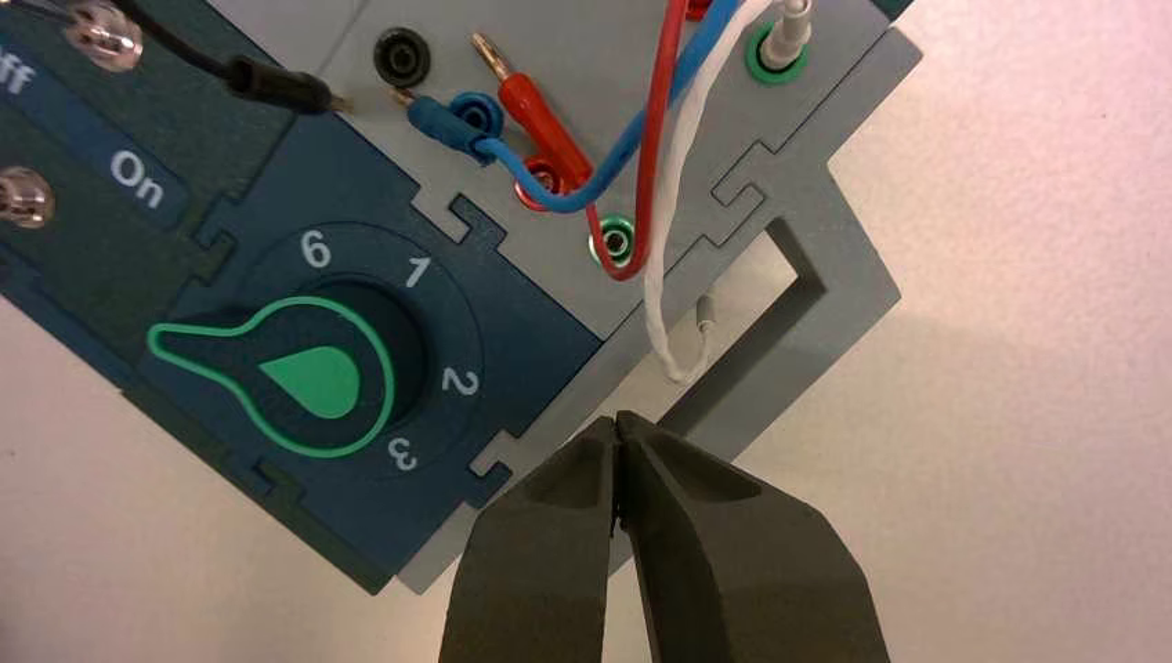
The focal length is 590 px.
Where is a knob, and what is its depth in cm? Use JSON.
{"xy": [319, 359], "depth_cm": 14.2}
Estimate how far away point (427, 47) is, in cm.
14.2
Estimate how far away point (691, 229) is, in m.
0.14
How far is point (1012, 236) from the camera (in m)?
0.22
